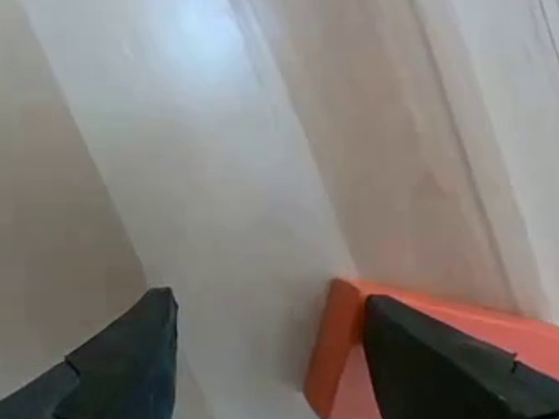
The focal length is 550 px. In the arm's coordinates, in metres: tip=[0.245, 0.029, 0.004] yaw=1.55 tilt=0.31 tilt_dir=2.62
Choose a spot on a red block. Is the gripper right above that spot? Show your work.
Red block: at (494, 325)
Going straight down, the gripper lands at: (259, 302)
Offset right in the image ≈ 0.049 m
Offset up in the image ≈ -0.004 m
Image right, in the arm's axes = (cos(yaw), sin(yaw)) = (cos(1.55), sin(1.55)) = (0.021, 1.000)
Image up, in the arm's axes = (-sin(yaw), cos(yaw)) = (-1.000, 0.021)
Move = offset right × image right + offset up × image up = 0.049 × (0.021, 1.000) + (-0.004) × (-1.000, 0.021) = (0.005, 0.049) m
Target = tip + move = (0.245, 0.029) + (0.005, 0.049) = (0.250, 0.078) m
Distance to move = √(0.005² + 0.049²) = 0.049 m
Lined up (within 0.02 m)? 0.049 ≥ 0.02, so no
